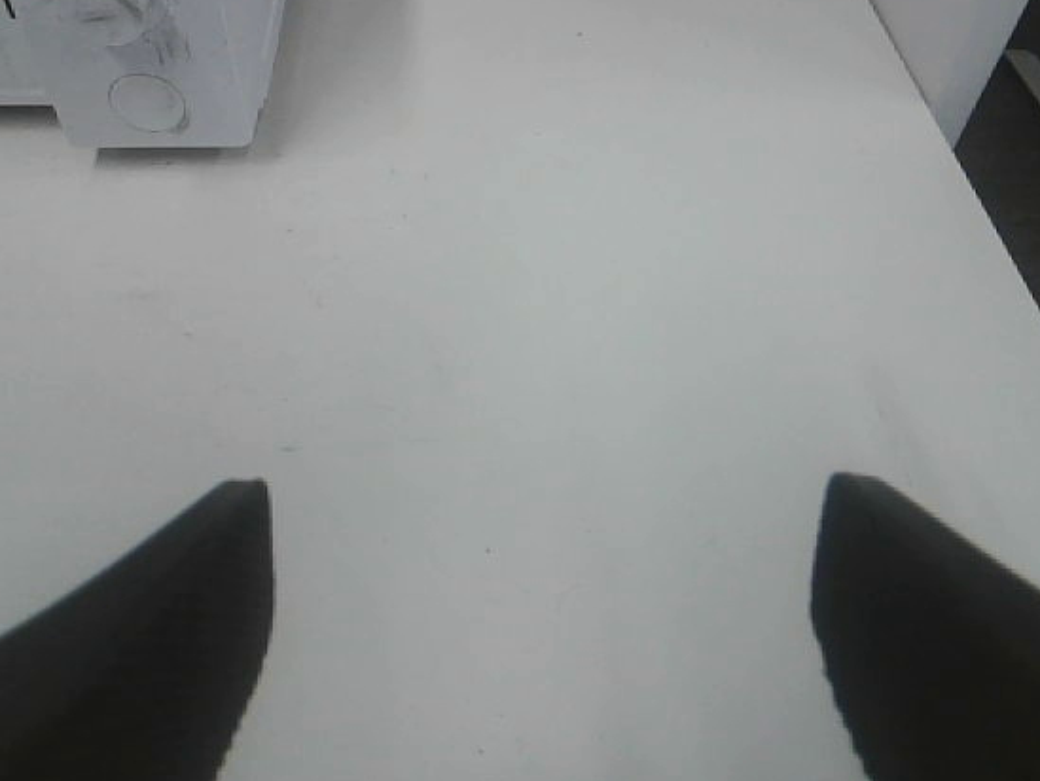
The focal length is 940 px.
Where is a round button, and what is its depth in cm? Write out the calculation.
Position in the image: (148, 103)
Edges: (110, 103), (184, 103)
Span in pixels = 184 - 110 = 74 px
True span ~ 3.6 cm
Depth = focal length * true span / span in pixels = 940 * 3.6 / 74 = 45.7 cm
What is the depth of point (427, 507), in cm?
39.4
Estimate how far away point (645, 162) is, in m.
0.542
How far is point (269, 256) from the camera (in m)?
0.478
